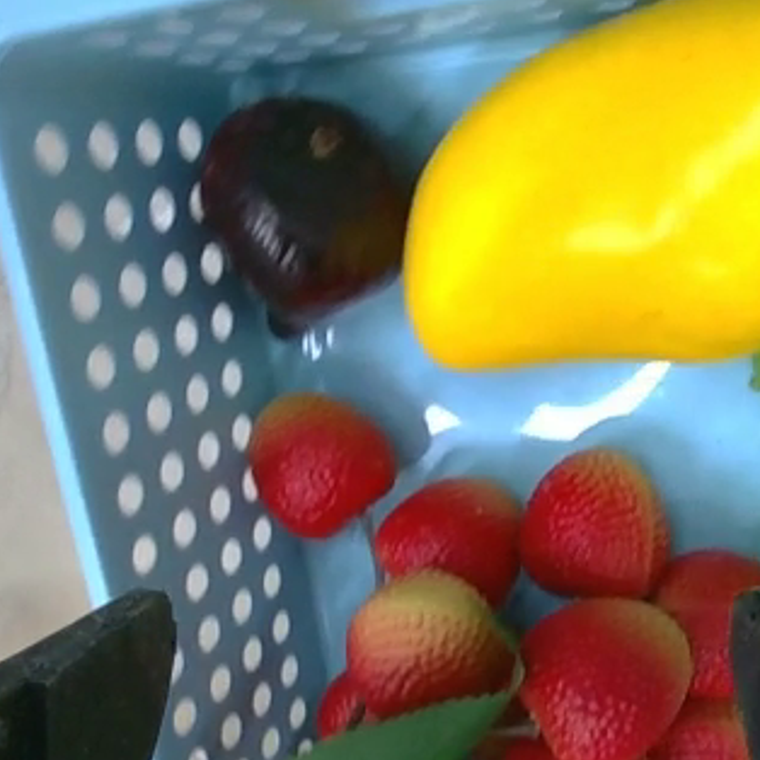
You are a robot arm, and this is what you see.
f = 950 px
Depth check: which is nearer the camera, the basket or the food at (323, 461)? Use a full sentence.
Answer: Measured from the camera, the closer of the basket and the food at (323, 461) is the basket.
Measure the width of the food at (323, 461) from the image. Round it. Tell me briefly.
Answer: In reality, the food at (323, 461) is 4cm wide.
